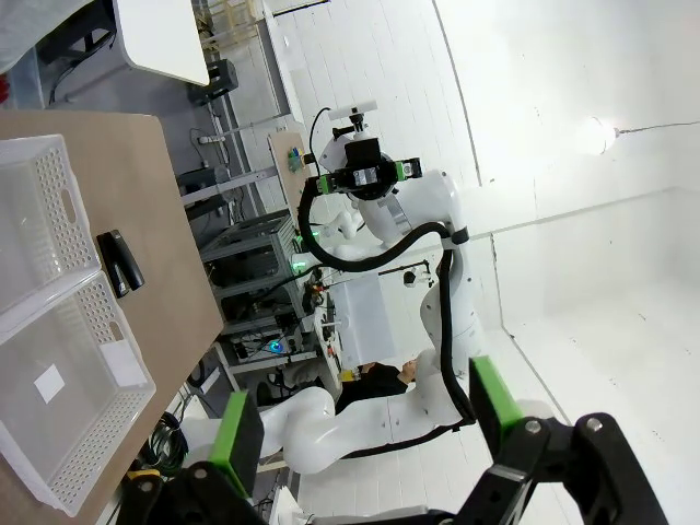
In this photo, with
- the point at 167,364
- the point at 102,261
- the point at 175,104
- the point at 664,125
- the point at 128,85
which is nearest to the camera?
the point at 102,261

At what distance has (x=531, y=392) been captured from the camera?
3497 millimetres

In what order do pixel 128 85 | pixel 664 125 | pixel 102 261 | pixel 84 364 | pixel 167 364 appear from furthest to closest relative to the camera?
pixel 664 125 > pixel 128 85 > pixel 167 364 > pixel 102 261 > pixel 84 364

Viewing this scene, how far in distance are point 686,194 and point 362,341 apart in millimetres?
4479

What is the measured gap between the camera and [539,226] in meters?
4.162

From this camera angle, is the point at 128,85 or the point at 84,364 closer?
the point at 84,364

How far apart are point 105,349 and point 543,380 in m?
3.940

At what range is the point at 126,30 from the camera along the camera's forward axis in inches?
28.74

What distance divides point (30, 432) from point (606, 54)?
202.93 inches

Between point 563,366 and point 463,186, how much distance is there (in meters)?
2.181

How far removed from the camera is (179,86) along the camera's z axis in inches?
114.03

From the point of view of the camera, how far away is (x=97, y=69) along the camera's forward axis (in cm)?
165.9

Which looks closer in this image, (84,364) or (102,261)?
(84,364)

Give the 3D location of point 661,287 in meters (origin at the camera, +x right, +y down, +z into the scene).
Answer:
(3.954, 0.236, 3.998)

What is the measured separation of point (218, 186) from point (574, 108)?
3.743 m

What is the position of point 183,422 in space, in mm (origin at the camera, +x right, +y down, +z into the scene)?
(-426, 388, 887)

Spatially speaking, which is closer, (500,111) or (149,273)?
(149,273)

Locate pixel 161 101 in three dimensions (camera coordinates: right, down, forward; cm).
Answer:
(-143.2, -125.5, 255.9)

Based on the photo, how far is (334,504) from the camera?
282.2 cm

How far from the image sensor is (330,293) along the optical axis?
9.011 ft

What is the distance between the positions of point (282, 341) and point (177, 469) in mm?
2228

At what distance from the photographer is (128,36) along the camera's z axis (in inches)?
29.25

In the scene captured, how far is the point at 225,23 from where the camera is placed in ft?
10.958
